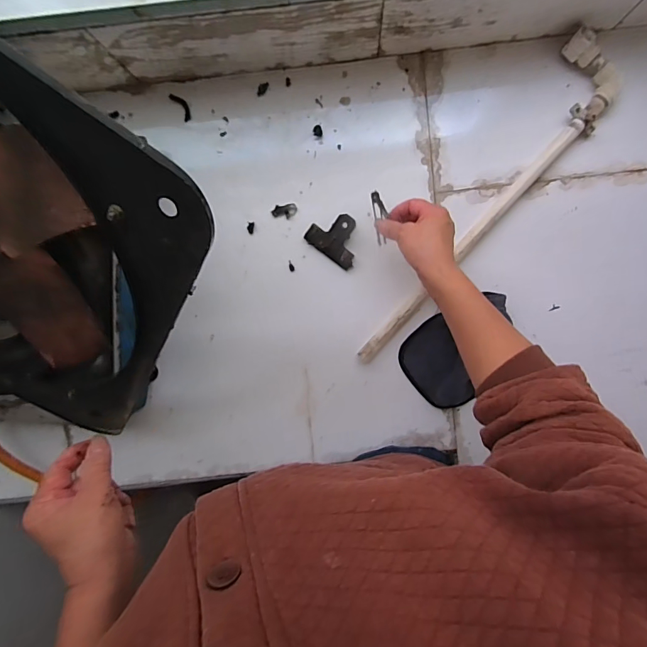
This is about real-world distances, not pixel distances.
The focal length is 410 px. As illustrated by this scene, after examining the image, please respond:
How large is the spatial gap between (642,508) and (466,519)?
8.1 cm

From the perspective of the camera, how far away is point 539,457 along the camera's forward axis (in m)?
0.25

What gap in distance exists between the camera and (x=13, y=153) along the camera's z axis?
33.3 centimetres

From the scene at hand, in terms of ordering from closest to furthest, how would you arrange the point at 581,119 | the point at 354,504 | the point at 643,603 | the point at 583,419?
1. the point at 643,603
2. the point at 354,504
3. the point at 583,419
4. the point at 581,119

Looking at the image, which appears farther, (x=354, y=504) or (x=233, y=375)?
(x=233, y=375)

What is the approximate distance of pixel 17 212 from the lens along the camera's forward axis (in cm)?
36.7

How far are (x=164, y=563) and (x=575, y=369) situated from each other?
1.190ft

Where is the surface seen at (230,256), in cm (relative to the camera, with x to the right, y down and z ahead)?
(-13.4, -9.9, 62.6)

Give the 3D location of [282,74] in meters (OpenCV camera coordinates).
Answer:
(-0.053, -0.353, 0.590)

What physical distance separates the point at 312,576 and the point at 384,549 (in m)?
0.04

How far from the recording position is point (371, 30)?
0.51 m

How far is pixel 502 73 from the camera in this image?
1.872 feet

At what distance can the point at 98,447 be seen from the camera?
39.9 centimetres

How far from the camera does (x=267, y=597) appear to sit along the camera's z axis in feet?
0.70

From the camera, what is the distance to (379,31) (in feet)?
1.71

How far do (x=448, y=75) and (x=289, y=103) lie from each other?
0.759ft

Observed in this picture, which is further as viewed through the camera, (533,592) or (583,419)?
(583,419)

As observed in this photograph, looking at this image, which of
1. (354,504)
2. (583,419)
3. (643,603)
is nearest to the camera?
(643,603)

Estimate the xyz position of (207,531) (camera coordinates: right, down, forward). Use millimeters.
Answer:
(-73, 136, 271)

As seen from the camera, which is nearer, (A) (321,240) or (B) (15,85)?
(B) (15,85)

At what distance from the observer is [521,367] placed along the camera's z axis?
14.90 inches

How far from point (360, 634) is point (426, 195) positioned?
21.60 inches

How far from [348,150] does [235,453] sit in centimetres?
50.2
